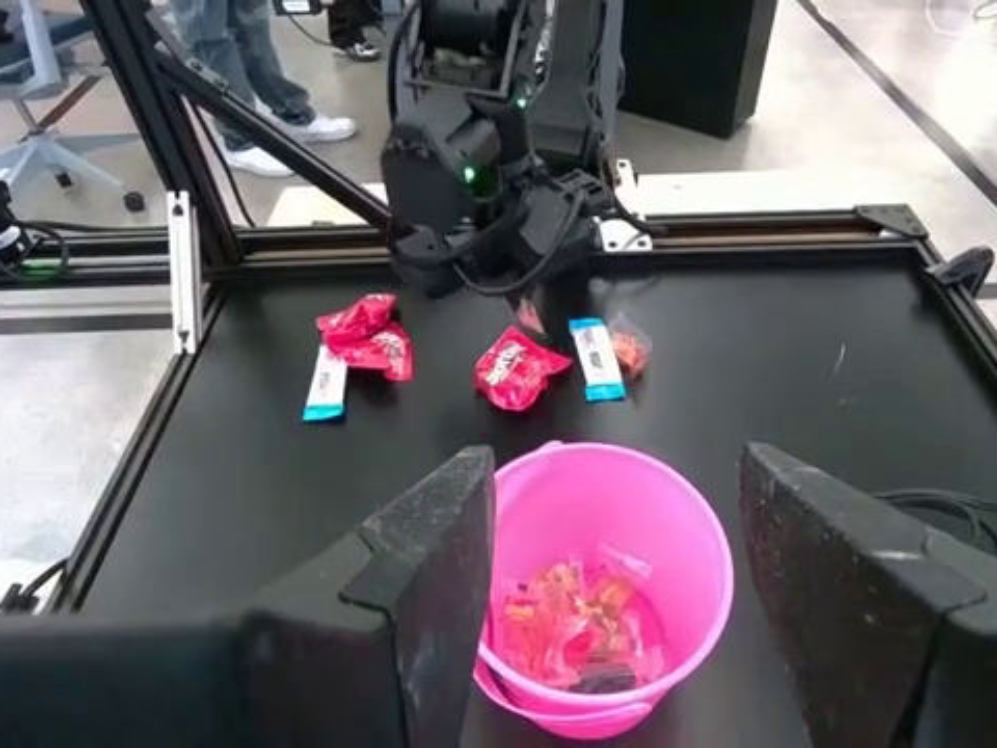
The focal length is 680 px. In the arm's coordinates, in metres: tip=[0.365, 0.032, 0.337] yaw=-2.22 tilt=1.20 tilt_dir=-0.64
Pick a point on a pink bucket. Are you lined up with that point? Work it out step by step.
Pink bucket: at (603, 518)
Going straight down, the gripper lands: below the picture
Error right in the picture ≈ 0.015 m
Error up in the picture ≈ 0.179 m
Picture right, in the arm's axes = (cos(yaw), sin(yaw)) = (cos(-2.22), sin(-2.22)) = (-0.605, -0.797)
Picture up, in the arm's axes = (-sin(yaw), cos(yaw)) = (0.797, -0.605)
Move = error right × picture right + error up × picture up = 0.015 × (-0.605, -0.797) + 0.179 × (0.797, -0.605) = (0.134, -0.120) m
Goal = tip + move = (0.365, 0.032) + (0.134, -0.120) = (0.499, -0.088) m
Distance to move = √(0.134² + (-0.120)²) = 0.180 m
Lined up (within 0.02 m)? 0.180 ≥ 0.02, so no
